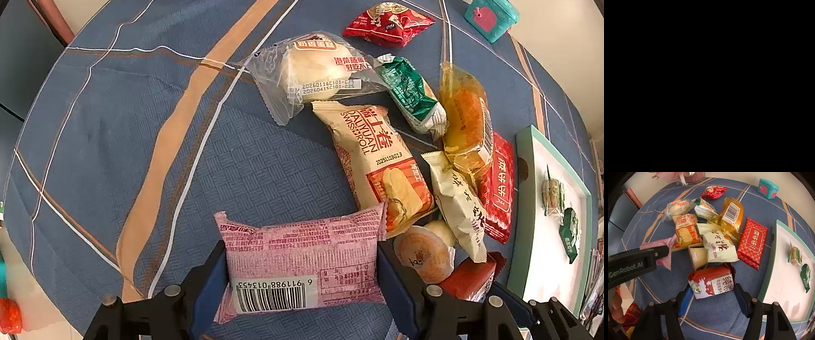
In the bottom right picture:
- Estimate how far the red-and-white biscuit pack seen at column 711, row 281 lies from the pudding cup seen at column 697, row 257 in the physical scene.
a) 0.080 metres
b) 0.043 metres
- b
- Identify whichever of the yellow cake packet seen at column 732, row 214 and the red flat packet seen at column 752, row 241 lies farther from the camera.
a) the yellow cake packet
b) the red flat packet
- b
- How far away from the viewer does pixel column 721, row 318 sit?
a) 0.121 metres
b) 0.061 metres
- a
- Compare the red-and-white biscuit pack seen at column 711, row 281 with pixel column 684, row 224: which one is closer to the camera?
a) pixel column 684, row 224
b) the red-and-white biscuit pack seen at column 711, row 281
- b
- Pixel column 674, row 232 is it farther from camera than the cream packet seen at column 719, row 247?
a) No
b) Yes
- b
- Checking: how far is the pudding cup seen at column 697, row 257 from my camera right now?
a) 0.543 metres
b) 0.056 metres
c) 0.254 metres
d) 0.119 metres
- d
